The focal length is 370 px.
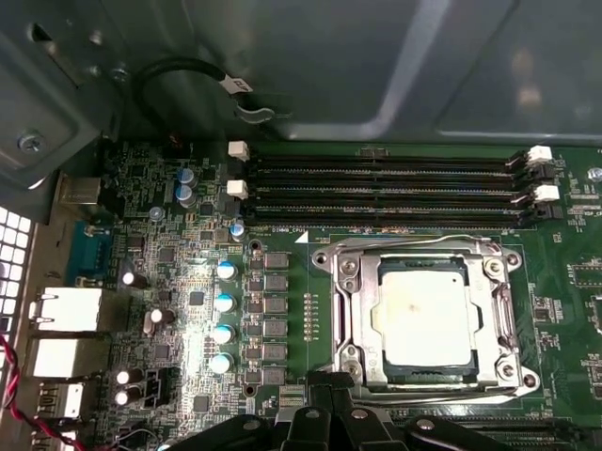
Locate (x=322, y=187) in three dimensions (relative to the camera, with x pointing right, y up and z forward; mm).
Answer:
(11, 22, 189)

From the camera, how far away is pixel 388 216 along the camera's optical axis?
186 mm

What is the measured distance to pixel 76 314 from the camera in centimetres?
14.4

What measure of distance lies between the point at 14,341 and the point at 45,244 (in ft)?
0.13

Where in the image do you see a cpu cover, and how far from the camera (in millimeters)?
(428,258), 180 millimeters

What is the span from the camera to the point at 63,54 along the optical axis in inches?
4.60

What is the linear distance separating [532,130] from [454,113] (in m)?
0.05

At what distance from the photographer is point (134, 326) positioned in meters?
0.17

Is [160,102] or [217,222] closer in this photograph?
[160,102]

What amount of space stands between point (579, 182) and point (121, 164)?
0.24m

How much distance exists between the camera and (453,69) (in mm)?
145

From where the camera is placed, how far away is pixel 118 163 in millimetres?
192

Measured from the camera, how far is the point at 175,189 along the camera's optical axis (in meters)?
0.19

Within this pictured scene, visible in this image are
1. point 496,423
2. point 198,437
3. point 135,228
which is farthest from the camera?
point 135,228

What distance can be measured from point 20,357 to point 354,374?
0.13 metres

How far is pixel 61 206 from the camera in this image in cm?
16.0

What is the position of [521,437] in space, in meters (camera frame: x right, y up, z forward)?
(0.095, -0.089, 0.158)

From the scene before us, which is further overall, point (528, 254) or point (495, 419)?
point (528, 254)
